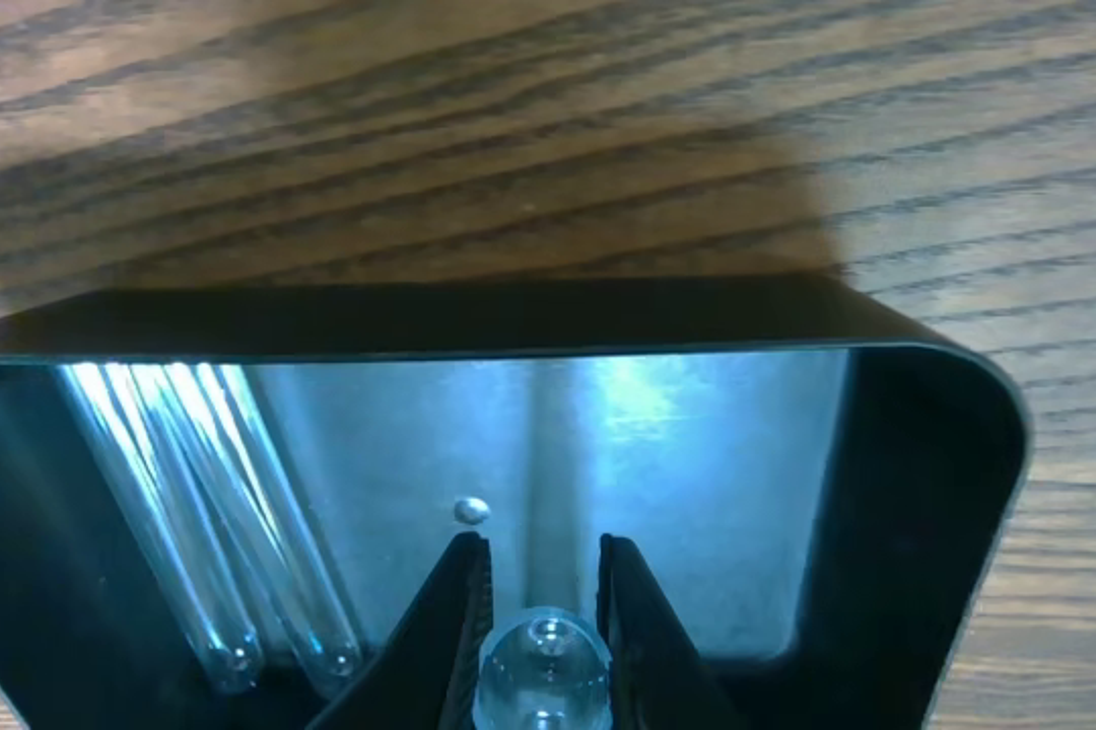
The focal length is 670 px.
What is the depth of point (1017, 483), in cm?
9.4
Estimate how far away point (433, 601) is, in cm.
7.2
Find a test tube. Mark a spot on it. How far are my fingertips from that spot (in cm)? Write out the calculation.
Where the fingertips would meet: at (546, 575), depth ≈ 9.9 cm
Test tube: at (126, 428), depth ≈ 14.6 cm
Ahead = object depth − fingertip depth = 14.6 − 9.9 = 4.7 cm
Right of the fingertips ≈ -9.3 cm
Down from the fingertips ≈ -1.8 cm
Distance = √(ahead² + right² + down²) = √(4.7² + (-9.3)² + (-1.8)²) = 10.6 cm
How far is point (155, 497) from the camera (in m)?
0.156
